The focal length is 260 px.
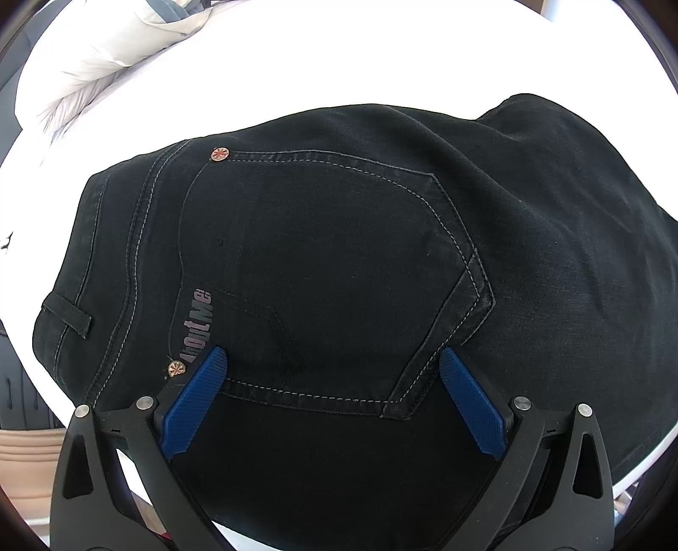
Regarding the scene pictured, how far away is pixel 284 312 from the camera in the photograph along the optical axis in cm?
8.5

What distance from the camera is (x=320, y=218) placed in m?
0.087

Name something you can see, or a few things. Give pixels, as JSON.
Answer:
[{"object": "rumpled duvet", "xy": [98, 55]}, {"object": "white bed", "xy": [297, 64]}]

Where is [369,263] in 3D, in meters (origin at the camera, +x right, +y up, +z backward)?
(0.011, 0.005, -0.084)

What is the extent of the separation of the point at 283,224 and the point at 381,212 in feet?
0.110

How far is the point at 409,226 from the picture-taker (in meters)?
0.085

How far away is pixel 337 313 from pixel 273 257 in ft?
0.092

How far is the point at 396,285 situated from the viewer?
0.084 meters

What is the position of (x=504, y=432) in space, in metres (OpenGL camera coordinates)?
(0.037, -0.033, -0.040)

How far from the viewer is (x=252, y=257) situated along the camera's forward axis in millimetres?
86

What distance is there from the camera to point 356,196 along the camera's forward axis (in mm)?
87

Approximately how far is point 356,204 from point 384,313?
38 millimetres

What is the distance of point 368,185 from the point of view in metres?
0.089

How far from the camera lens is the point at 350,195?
8.8 cm
